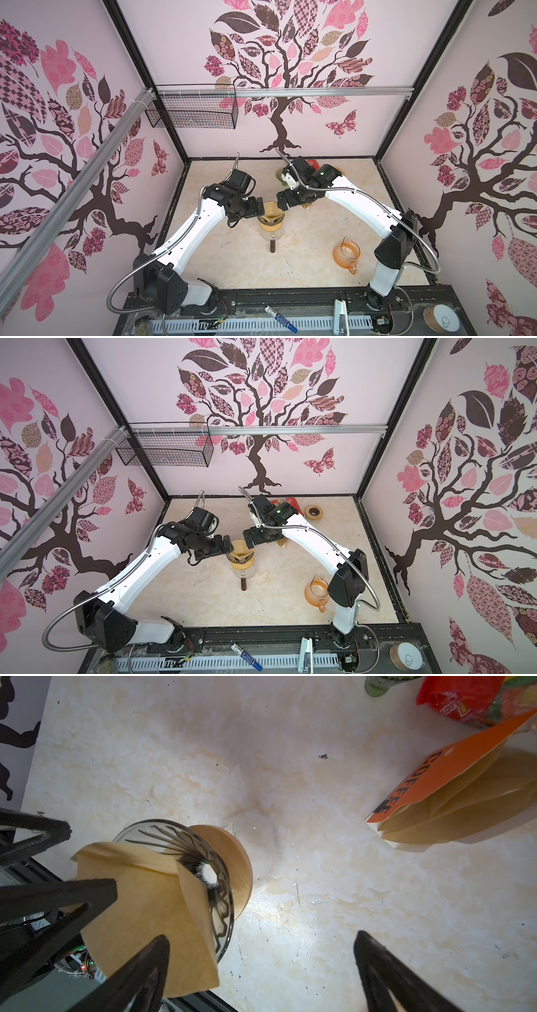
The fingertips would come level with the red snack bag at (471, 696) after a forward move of 0.170 meters.
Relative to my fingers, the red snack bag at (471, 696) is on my right.
